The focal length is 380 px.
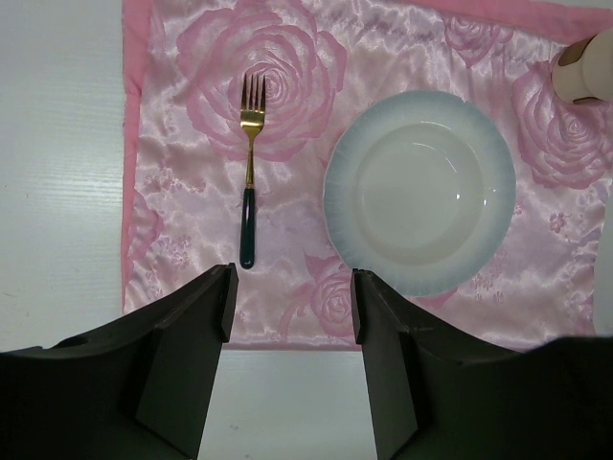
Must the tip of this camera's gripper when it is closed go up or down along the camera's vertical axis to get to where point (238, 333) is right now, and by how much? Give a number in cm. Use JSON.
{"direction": "down", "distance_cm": 8.9}

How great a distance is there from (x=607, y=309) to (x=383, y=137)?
15.29 inches

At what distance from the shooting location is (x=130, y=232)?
362 millimetres

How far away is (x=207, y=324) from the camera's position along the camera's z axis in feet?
0.394

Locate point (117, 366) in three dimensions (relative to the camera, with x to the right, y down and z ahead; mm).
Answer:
(-33, 23, 65)

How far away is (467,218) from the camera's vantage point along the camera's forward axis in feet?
1.347

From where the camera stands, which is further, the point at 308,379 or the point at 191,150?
the point at 308,379

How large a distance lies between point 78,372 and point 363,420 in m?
0.456

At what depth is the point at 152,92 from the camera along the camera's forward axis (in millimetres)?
352

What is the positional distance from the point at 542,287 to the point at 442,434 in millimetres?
480

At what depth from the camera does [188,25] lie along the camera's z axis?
347mm

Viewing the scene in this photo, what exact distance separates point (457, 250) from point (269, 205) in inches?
8.16

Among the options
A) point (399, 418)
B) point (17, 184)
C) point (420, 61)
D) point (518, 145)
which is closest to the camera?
point (399, 418)

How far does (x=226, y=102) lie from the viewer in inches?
14.36

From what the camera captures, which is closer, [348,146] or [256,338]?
[348,146]

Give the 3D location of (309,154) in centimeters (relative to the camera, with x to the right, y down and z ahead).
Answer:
(0.3, -8.1, 38.8)

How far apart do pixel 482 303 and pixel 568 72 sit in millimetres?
271

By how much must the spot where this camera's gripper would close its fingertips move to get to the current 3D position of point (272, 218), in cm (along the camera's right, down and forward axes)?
(-2.9, -3.2, 24.2)

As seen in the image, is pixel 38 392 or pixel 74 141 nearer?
pixel 38 392

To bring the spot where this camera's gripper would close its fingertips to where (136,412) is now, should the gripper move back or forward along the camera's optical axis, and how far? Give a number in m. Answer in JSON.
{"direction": "back", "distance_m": 0.078}

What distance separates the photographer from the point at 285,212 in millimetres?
393

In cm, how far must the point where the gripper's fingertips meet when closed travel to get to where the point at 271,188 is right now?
24.7

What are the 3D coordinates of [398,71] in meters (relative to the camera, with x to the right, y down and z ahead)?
(0.096, -0.168, 0.387)

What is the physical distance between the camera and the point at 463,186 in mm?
414

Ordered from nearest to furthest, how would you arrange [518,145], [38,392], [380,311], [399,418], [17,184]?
[38,392] < [399,418] < [380,311] < [17,184] < [518,145]

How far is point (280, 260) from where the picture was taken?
0.399 m

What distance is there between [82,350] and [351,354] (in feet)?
1.296
